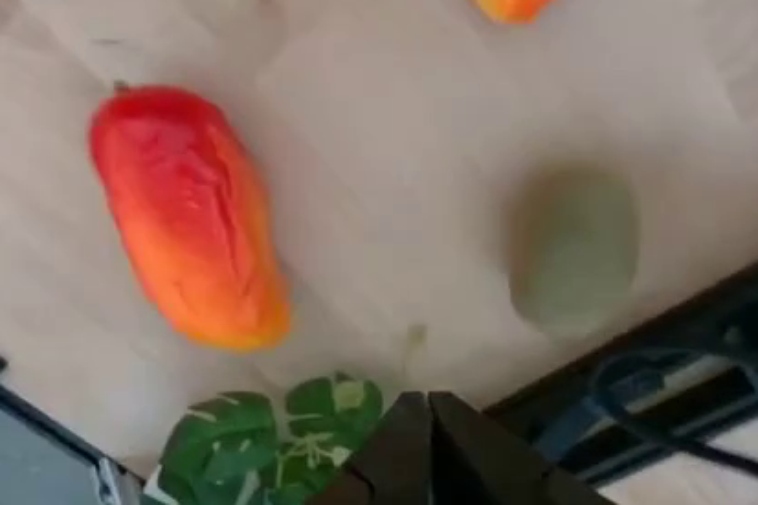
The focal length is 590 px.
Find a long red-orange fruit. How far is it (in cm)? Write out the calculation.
Location: (186, 191)
Endpoints: (146, 87), (242, 349)
Apparent span = sqrt((242 - 146)^2 + (349 - 87)^2) = 279 px
Physical span ≈ 11.1 cm
Distance = focal length * physical span / apparent span = 590 * 11.1 / 279 = 23.5 cm
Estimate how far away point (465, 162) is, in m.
0.251
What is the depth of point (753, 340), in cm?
27.5
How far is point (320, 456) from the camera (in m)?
0.278
